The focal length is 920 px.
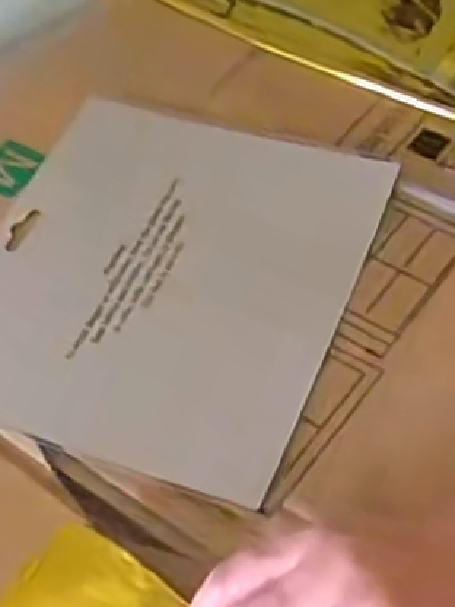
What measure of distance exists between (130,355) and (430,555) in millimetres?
164

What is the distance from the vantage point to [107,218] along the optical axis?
17.18 inches

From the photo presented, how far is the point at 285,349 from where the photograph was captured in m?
0.384

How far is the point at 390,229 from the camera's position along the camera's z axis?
1.409 feet

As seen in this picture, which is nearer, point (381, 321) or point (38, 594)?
point (38, 594)

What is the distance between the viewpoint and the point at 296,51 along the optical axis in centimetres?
51.3

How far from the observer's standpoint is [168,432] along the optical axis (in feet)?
1.177

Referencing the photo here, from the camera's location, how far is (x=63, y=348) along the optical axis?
0.389 m

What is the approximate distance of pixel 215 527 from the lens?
334 millimetres

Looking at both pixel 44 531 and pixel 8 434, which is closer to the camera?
pixel 44 531

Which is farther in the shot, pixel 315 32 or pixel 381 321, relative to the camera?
pixel 315 32

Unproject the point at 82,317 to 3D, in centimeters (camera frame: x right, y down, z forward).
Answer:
(-6.3, 0.6, 40.0)

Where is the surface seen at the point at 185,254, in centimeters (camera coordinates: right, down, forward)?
(-1.9, -2.2, 42.1)

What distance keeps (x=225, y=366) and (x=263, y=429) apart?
33 mm

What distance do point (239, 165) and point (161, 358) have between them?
11.8cm

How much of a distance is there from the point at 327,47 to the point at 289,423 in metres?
0.238

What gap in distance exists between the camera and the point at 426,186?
1.458 ft

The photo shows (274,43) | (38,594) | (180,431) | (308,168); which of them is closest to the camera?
(38,594)

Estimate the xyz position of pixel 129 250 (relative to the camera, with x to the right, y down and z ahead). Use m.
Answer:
(-0.045, -0.024, 0.425)

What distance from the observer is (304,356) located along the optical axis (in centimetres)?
38.4

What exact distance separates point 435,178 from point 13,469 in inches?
9.47

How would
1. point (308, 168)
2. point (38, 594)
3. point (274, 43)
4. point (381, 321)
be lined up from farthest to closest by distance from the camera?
point (274, 43) > point (308, 168) > point (381, 321) > point (38, 594)

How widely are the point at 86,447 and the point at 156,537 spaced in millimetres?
47
